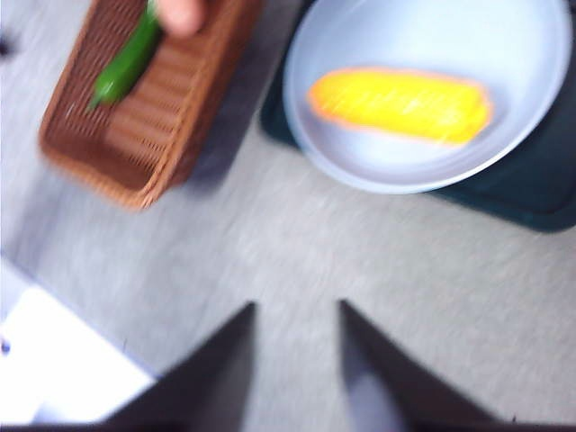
**For the green pepper located at x=117, y=80, what's the left/right correction for the gripper in m?**
0.187 to the left

**Say whether the arm needs to shift left or right to align with the basket located at x=135, y=148.**
left

**how much to nudge the hand left or right for the black tray located at x=528, y=188
In m, please.**
0.158 to the right

**Are the gripper fingertips closer than 0.4 m to the corn located at x=446, y=110?**
Yep.

